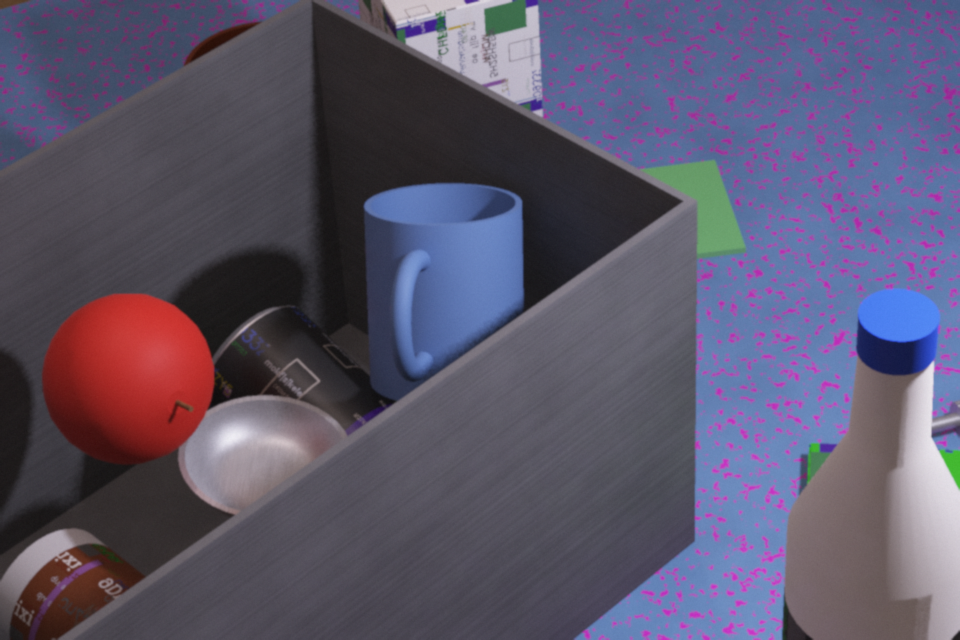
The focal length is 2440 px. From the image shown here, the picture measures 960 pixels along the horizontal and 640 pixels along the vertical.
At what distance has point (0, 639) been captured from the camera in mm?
1174

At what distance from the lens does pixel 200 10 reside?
163.9 centimetres

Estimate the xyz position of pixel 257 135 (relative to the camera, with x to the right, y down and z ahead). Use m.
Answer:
(-0.115, -0.095, 1.256)

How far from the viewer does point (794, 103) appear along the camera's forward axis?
1525mm

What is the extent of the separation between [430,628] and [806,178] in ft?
1.59

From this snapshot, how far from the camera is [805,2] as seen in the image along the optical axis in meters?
1.61

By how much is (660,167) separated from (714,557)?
32.1cm

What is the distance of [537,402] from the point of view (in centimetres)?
107.8

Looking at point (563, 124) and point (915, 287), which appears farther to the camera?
point (563, 124)

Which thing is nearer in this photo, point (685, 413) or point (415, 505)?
point (415, 505)

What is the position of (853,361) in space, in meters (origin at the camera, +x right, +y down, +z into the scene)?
(0.205, 0.023, 1.340)

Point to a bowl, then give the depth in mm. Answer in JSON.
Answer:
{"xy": [253, 448], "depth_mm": 1162}

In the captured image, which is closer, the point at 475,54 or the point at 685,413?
the point at 685,413

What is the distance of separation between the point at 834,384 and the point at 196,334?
0.39 meters

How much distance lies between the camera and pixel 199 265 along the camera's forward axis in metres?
1.27

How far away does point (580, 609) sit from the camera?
3.901 ft

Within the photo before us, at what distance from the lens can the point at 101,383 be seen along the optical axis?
3.568 feet

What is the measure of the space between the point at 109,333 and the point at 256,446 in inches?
4.19
